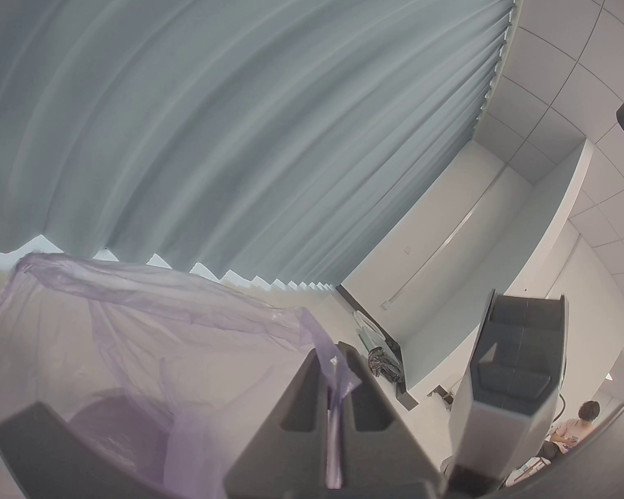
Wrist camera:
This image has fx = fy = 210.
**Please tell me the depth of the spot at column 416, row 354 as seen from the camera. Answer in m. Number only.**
1.76

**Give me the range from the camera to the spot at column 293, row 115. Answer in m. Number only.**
0.59

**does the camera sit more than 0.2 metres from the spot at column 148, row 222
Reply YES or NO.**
YES

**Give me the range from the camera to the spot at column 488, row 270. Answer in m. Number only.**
1.70

